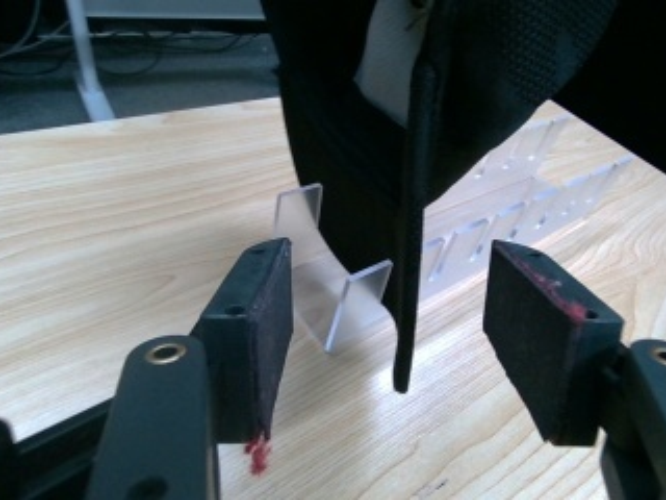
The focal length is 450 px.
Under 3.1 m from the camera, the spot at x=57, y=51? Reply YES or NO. YES.
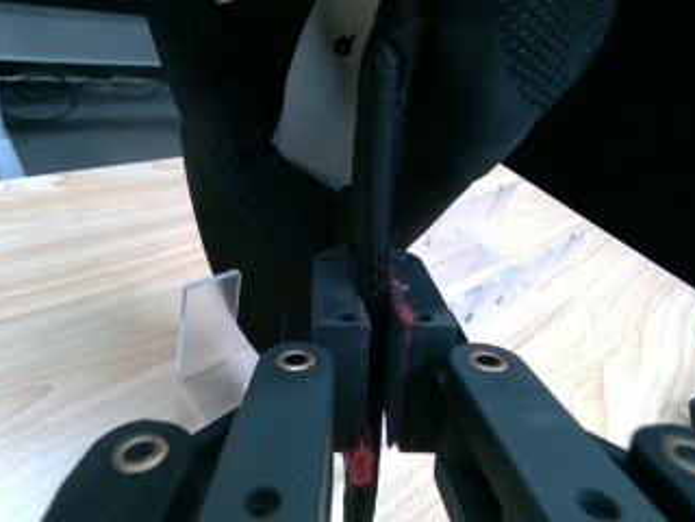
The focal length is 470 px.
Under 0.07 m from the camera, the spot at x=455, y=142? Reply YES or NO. NO.
